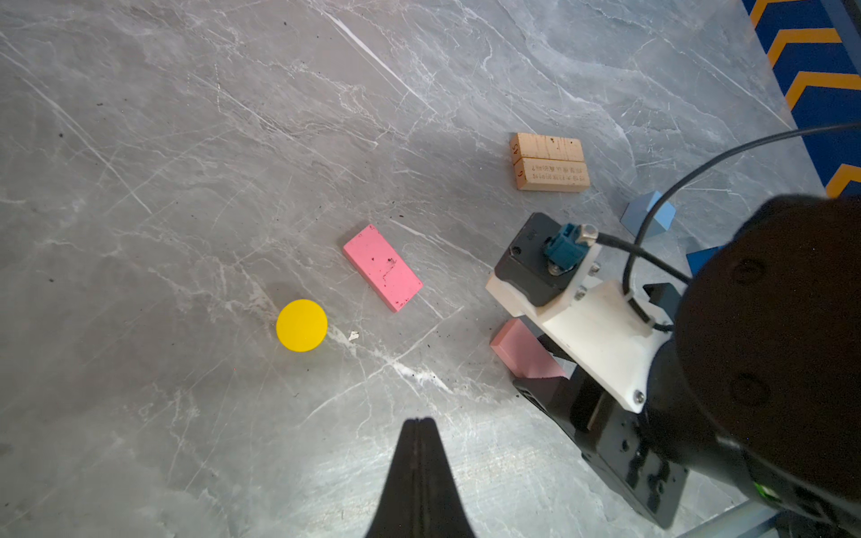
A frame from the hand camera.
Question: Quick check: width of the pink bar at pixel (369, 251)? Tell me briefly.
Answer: I'd estimate 1.2 inches.

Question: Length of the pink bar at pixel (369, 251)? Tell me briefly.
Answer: close to 2.3 inches

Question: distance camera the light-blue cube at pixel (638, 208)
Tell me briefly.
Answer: About 12.1 inches from the camera.

